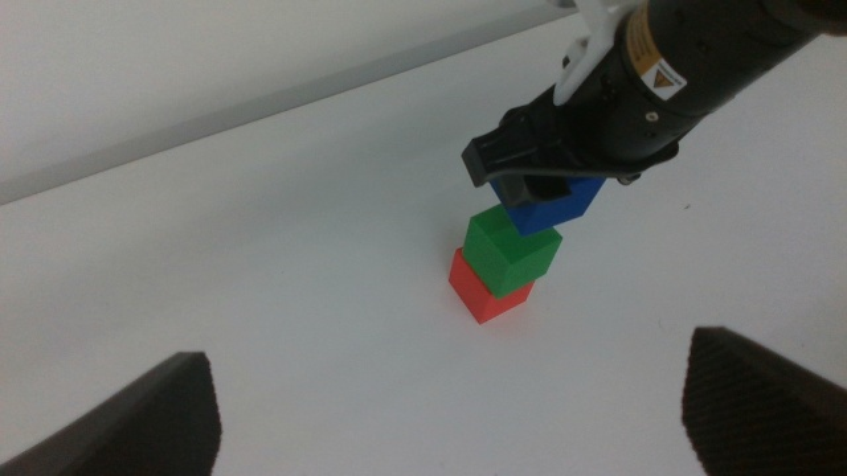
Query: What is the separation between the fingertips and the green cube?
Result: It measures 30.8 cm.
